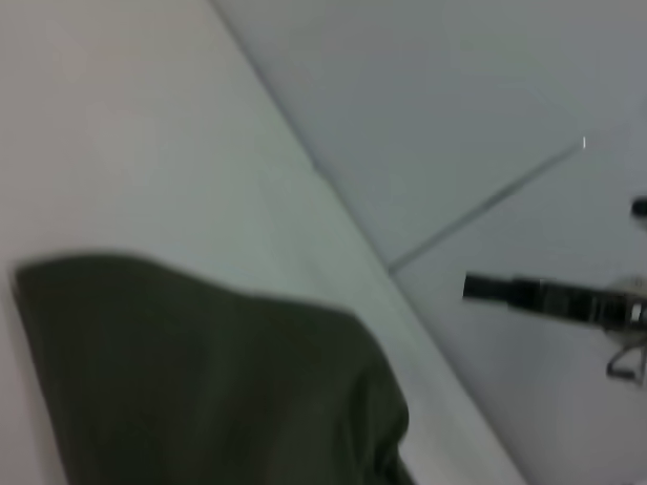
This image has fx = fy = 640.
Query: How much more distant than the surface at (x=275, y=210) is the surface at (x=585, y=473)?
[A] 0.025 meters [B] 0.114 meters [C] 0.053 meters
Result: B
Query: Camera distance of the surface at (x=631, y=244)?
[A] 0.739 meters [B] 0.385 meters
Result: A
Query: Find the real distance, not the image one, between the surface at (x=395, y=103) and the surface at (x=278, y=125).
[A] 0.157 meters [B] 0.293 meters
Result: A
